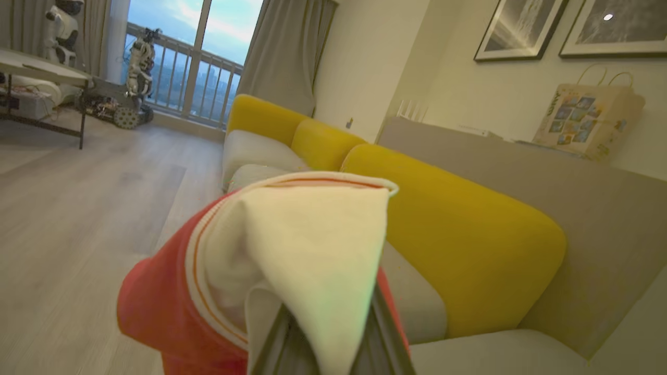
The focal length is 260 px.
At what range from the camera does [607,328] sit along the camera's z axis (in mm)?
703

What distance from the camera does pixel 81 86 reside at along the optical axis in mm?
1582

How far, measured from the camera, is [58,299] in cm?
72.5

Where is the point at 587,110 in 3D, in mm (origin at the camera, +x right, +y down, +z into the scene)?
(1002, -311, 998)

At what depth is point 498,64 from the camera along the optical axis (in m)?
1.532

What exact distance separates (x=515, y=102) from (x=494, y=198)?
2.852ft

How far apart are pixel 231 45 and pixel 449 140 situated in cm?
313.2

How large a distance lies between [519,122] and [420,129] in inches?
19.99

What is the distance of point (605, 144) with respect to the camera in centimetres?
94.4

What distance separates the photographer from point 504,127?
4.661ft

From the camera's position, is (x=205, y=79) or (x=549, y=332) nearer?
(x=549, y=332)

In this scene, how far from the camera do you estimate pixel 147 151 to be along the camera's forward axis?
211.2 centimetres

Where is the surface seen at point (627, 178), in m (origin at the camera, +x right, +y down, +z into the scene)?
(0.865, -0.031, 0.736)

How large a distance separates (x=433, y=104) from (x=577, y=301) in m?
1.504

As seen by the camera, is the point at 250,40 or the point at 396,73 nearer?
the point at 396,73

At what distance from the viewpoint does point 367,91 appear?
2255mm
